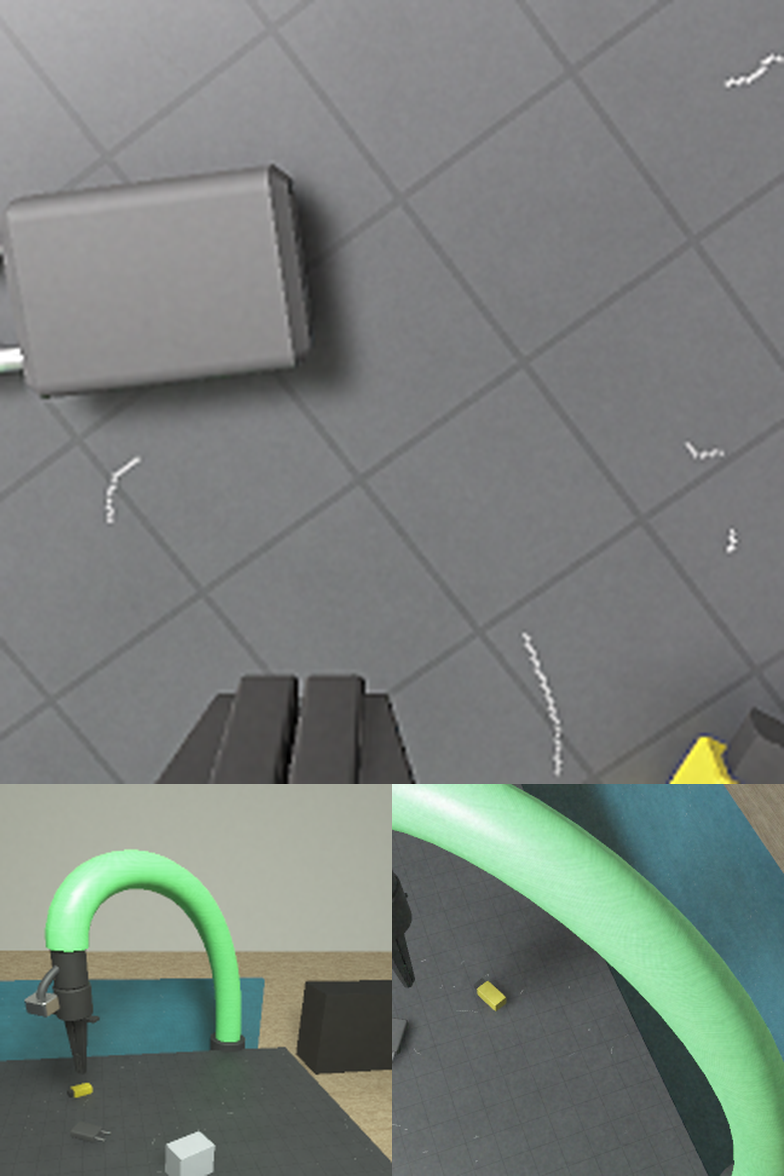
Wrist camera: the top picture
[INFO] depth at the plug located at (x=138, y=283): 0.218 m
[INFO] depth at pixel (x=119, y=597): 0.246 m
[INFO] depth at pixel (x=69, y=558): 0.244 m
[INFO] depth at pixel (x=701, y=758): 0.244 m
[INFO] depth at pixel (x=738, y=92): 0.222 m
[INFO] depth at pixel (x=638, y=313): 0.232 m
